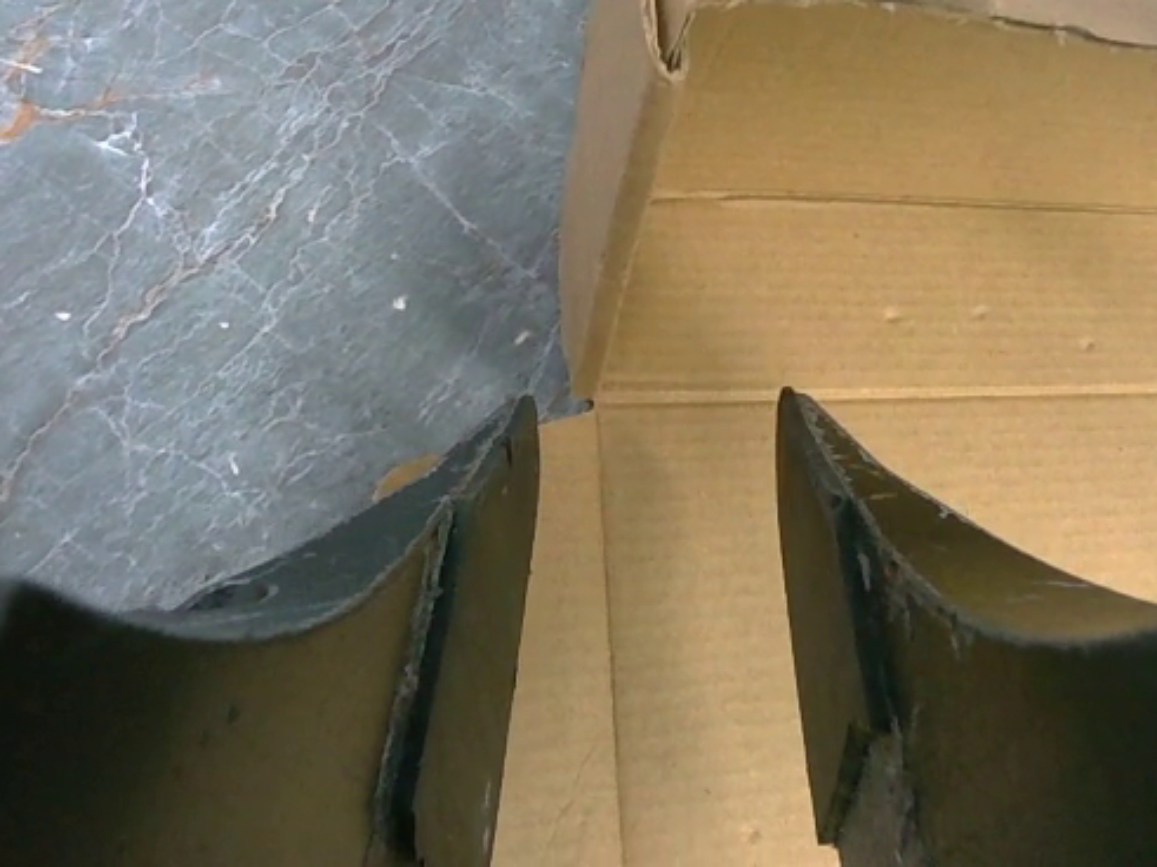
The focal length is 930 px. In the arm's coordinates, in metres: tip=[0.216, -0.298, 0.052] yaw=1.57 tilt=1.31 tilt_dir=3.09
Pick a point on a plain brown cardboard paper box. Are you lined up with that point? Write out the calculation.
Plain brown cardboard paper box: pixel (941, 161)
Where the gripper would land if lowered vertically: (618, 483)
Error right in the picture ≈ 0.067 m
Error up in the picture ≈ 0.070 m
Picture right, in the arm's axes = (cos(yaw), sin(yaw)) = (cos(1.57), sin(1.57)) = (0.001, 1.000)
Picture up, in the arm's axes = (-sin(yaw), cos(yaw)) = (-1.000, 0.001)
Move = error right * picture right + error up * picture up = 0.067 * (0.001, 1.000) + 0.070 * (-1.000, 0.001) = (-0.070, 0.067) m
New position = tip + move = (0.216, -0.298) + (-0.070, 0.067) = (0.146, -0.231) m
Distance to move = sqrt((-0.070)^2 + 0.067^2) = 0.097 m
Lined up (within 0.02 m)? 0.097 >= 0.02, so no
